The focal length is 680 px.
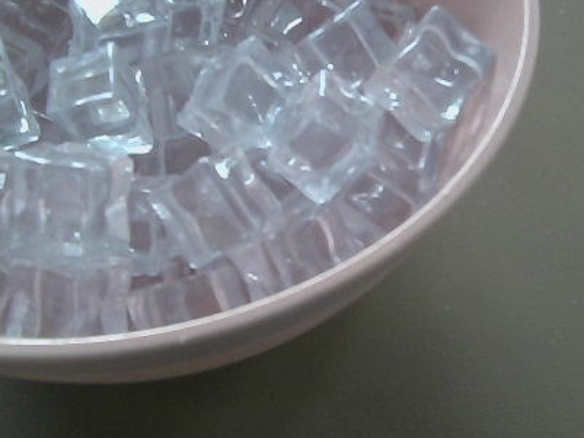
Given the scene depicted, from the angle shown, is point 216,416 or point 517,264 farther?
point 517,264

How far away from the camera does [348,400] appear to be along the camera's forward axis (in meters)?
0.21

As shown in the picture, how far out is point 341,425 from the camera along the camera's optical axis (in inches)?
7.98

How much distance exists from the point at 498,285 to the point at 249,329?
126mm

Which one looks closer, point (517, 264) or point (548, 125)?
point (517, 264)

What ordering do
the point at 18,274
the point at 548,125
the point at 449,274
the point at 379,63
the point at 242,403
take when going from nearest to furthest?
the point at 18,274 → the point at 379,63 → the point at 242,403 → the point at 449,274 → the point at 548,125

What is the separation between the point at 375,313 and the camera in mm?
221

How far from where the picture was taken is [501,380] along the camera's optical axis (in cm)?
21.0

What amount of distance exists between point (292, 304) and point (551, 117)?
18.2 cm

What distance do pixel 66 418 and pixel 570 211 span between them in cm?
18.1

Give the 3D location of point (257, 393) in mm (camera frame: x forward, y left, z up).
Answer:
(207, 10, -52)

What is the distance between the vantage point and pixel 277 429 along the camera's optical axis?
0.20 m

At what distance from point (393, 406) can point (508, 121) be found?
0.338 feet

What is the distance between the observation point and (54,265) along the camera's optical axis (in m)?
0.15

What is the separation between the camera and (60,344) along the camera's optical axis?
0.12m

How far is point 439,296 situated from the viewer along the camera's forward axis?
0.736ft

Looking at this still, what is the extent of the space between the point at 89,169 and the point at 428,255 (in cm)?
12.1

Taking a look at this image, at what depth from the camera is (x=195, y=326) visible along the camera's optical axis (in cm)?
11.8

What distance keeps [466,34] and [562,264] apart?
100mm

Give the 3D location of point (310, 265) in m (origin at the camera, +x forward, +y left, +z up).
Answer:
(0.156, -0.004, -0.011)

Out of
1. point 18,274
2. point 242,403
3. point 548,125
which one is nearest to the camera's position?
point 18,274

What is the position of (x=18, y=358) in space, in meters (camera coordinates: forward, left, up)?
(0.116, 0.045, -0.023)

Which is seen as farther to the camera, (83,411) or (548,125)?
(548,125)
